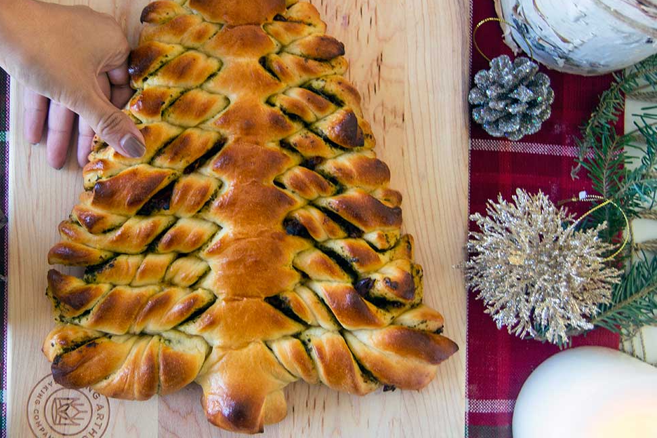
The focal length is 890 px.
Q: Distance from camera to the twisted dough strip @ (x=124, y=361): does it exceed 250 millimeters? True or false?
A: true
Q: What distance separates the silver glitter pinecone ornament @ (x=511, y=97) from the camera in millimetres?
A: 624
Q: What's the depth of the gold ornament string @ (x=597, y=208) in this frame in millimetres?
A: 638
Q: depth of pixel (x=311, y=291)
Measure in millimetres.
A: 591
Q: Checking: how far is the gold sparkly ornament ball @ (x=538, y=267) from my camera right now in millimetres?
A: 595
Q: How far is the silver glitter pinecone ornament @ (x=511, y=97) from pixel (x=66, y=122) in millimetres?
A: 312
